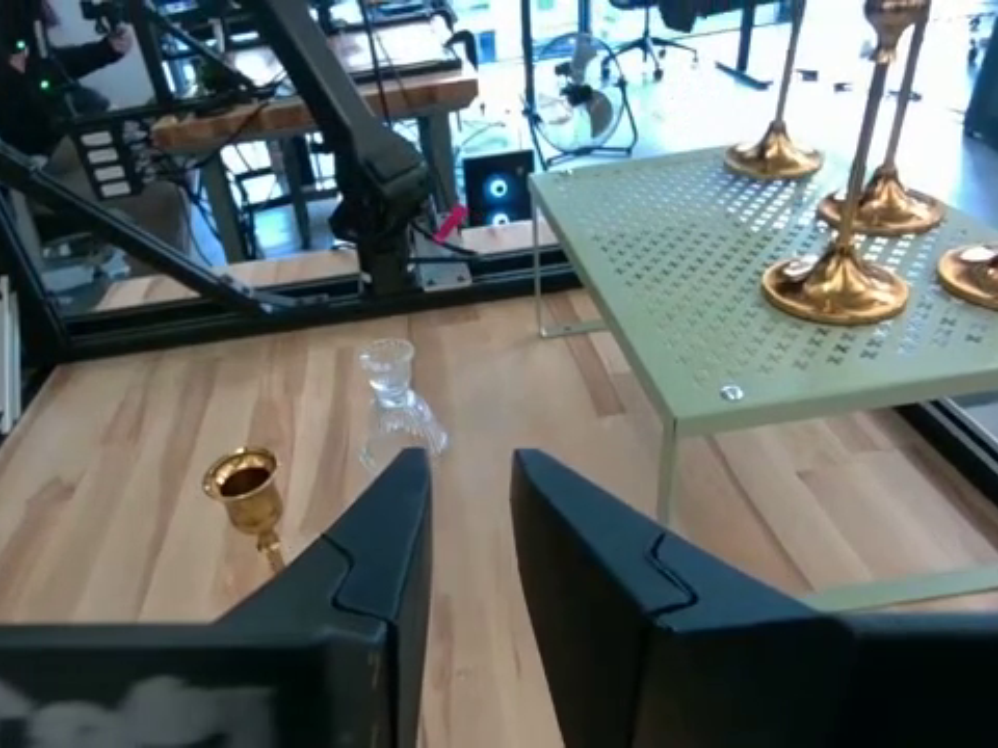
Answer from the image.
Q1. Is the tall gold candlestick at (836, 289) located at a straight-line distance of at most 20 inches from the gripper's fingertips? Answer yes or no.
A1. yes

Q2. In this image, should the gripper shift left or right to narrow the gap between itself and the matt pale-green perforated metal stand at (670, 229)?
A2. right

Q3. Moving forward 30 inches, would the gripper's fingertips go farther than the matt pale-green perforated metal stand at (670, 229)? Answer yes or no.
A3. yes

